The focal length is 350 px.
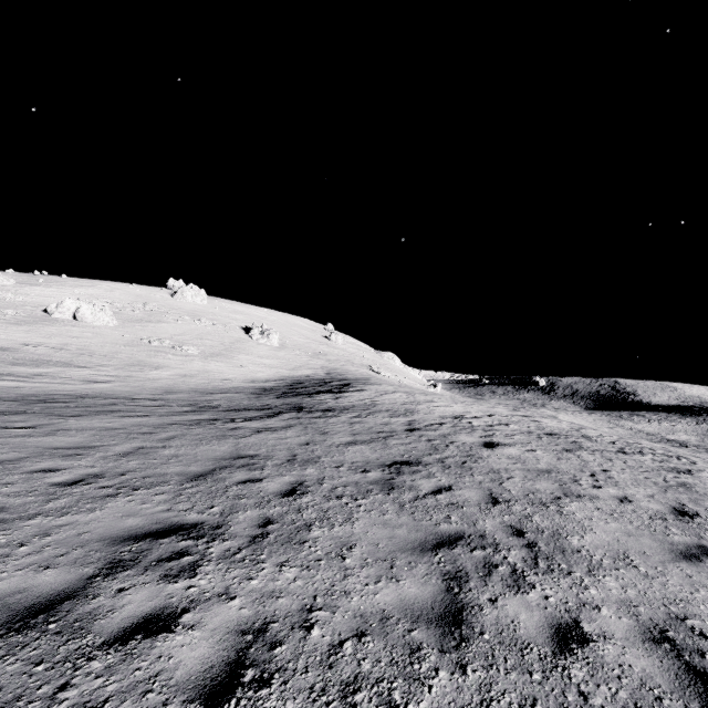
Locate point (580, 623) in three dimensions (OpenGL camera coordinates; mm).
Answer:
(2421, -2883, -3789)

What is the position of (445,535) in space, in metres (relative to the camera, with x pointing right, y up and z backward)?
(1.43, -2.86, -5.56)

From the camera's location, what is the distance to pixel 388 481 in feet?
26.2

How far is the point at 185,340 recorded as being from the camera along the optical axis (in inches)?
1891

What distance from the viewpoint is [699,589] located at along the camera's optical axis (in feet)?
15.0

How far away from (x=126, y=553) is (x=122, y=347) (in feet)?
131

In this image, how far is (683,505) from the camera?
8.05 metres

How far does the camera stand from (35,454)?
820 centimetres

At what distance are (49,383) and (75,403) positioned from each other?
348 inches

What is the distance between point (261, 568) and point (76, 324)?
49294 millimetres

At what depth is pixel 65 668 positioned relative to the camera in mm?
2848

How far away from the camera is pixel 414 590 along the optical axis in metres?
4.18

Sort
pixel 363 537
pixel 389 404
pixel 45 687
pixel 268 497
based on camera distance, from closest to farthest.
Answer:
pixel 45 687 < pixel 363 537 < pixel 268 497 < pixel 389 404

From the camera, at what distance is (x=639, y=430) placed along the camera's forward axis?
5419cm

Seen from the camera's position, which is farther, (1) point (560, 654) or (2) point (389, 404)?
(2) point (389, 404)

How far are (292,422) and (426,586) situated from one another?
11.1 m

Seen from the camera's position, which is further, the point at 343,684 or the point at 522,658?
the point at 522,658

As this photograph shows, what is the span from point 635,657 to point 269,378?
1483 inches

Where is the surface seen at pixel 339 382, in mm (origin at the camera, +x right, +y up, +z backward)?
(-1565, -2956, -37094)

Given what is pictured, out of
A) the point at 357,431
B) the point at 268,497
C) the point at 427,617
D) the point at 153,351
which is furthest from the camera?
the point at 153,351

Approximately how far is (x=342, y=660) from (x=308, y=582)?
1163mm

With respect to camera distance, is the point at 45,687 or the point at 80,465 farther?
the point at 80,465

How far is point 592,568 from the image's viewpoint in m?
4.90
